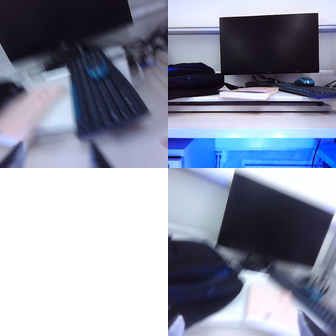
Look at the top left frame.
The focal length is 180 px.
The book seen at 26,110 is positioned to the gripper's left.
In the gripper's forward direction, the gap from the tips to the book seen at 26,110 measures 313 millimetres.
